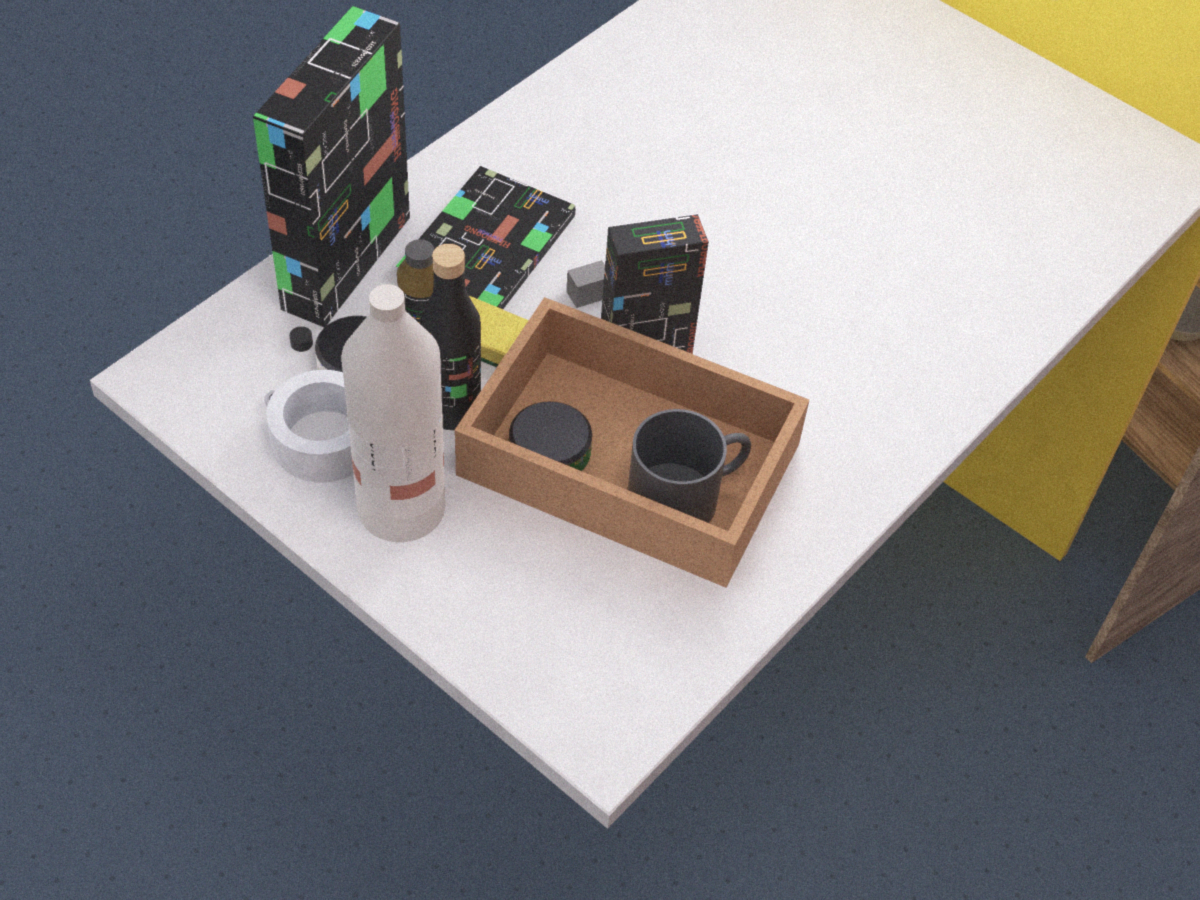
**Question:** Give me the depth of the block seen at (x=586, y=283). Give it in centimeters. Just the number.
**Answer:** 188

**Question:** From the camera's viewpoint, is pixel (x=234, y=522) closer in than pixel (x=250, y=98)? Reply YES or NO.
**Answer:** YES

**Question:** Tell me how far it is between pixel (x=234, y=522) and the bottle seen at (x=395, y=420). Give it in centimeters. Just the number.
**Answer:** 127

**Question:** Which of the bottle seen at (x=395, y=420) and pixel (x=654, y=317) is the camera farther from?
**Answer:** pixel (x=654, y=317)

**Question:** The cap seen at (x=301, y=339) or pixel (x=416, y=139), farther from camera?
**Answer:** pixel (x=416, y=139)

**Question:** Does pixel (x=777, y=579) fall at a range of less than 310 centimetres from the camera? Reply YES or NO.
**Answer:** YES

**Question:** Pixel (x=665, y=278) is how far from the camera in centimeters? Just the number.
**Answer:** 176

